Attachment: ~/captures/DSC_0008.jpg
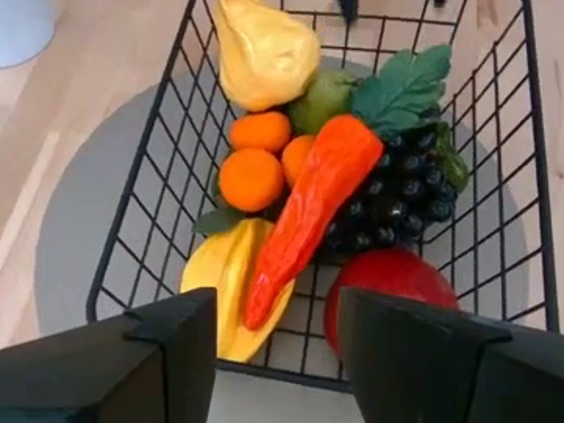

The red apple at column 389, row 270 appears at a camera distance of 298 mm.
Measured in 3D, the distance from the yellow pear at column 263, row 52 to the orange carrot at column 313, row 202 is 117 mm.
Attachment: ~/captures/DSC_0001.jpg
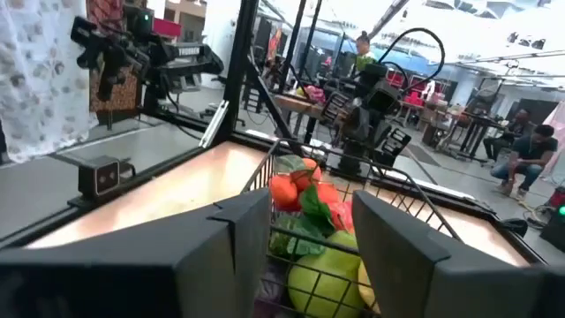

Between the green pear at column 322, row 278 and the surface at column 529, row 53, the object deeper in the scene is the surface at column 529, row 53.
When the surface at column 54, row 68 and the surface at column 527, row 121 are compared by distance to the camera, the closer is the surface at column 54, row 68.
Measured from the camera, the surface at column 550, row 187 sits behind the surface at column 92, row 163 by 3055 mm.
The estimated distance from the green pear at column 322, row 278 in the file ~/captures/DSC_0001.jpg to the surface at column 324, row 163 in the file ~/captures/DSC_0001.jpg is 506 mm.
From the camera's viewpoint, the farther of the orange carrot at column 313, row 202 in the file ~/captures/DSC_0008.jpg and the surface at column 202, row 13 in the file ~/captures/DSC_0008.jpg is the surface at column 202, row 13 in the file ~/captures/DSC_0008.jpg.
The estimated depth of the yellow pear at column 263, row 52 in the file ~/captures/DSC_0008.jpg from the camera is 351 mm.
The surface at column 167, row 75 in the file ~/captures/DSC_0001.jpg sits 849 mm from the camera.
